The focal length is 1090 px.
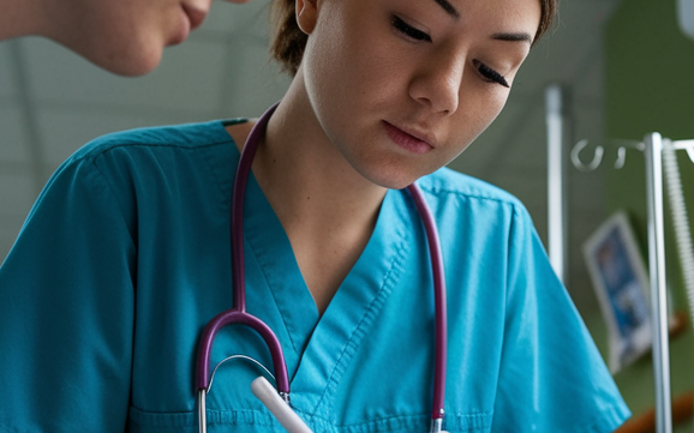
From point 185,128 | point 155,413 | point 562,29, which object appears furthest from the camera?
point 562,29

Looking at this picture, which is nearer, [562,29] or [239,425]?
[239,425]

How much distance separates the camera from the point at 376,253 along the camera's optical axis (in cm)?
124

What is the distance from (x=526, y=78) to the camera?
3647 mm

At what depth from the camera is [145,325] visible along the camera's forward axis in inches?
42.7

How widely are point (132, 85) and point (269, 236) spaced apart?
2714 mm

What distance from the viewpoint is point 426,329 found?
47.3 inches

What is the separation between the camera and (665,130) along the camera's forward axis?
292 cm

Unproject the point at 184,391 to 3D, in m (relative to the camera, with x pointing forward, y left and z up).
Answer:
(1.05, 0.16, -0.17)

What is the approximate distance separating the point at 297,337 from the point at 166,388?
6.3 inches

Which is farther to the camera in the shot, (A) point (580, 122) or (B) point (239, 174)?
(A) point (580, 122)

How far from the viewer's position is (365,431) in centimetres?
111

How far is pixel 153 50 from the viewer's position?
78cm

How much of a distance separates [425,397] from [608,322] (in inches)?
93.2

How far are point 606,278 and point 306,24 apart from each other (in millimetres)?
2281

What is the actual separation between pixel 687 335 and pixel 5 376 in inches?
84.0

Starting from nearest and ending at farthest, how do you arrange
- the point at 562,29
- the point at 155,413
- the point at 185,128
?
the point at 155,413 → the point at 185,128 → the point at 562,29

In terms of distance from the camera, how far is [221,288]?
1.14m

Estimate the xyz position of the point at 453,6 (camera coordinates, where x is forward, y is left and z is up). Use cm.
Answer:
(114, -11, 22)

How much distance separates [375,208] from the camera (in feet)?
4.20

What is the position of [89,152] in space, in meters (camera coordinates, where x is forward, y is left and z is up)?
(1.17, 0.28, 0.07)

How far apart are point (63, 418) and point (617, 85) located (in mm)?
2596

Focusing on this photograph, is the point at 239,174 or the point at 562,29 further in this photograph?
the point at 562,29
